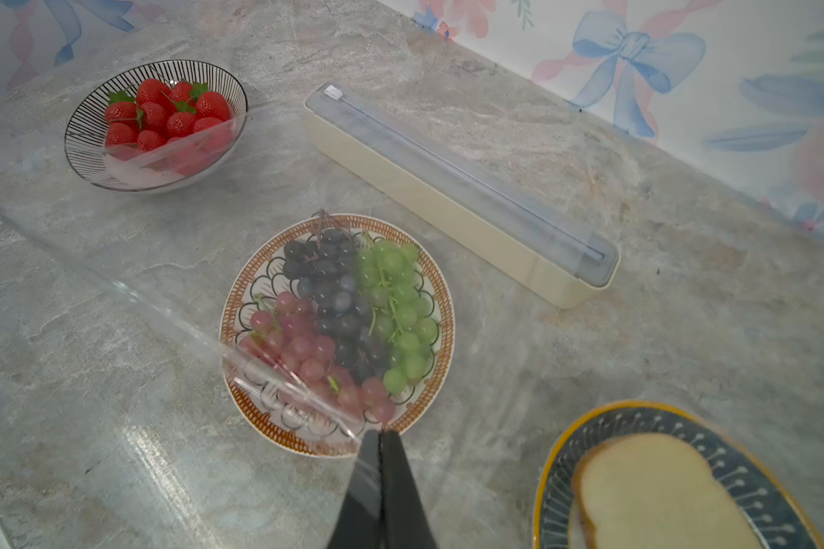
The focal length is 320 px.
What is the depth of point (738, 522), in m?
0.225
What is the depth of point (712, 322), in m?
0.334
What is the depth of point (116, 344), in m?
0.303
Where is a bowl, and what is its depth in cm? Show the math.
Pixel: (94, 158)
Endpoints: (66, 126), (244, 126)
Span in the image = 244 − 66 = 178 px
True span ≈ 19.6 cm
Depth = focal length × true span ÷ span in the image = 320 × 19.6 ÷ 178 = 35.2 cm
